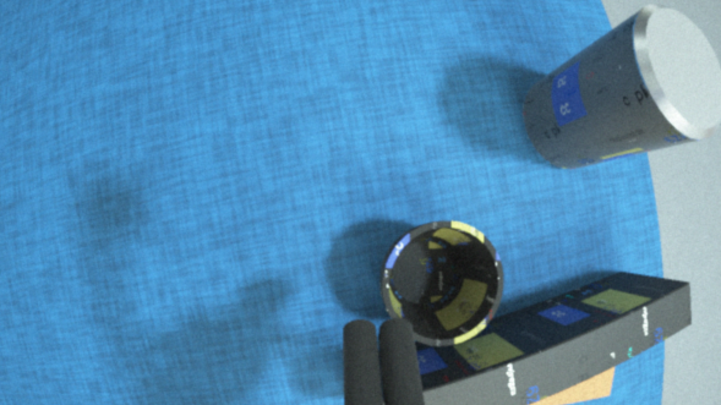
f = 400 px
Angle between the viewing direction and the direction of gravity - 5°
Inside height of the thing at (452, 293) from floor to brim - 1.9 inches
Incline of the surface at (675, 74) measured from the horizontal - 0°
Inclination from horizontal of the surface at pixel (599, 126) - 90°
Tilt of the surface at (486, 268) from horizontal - 87°
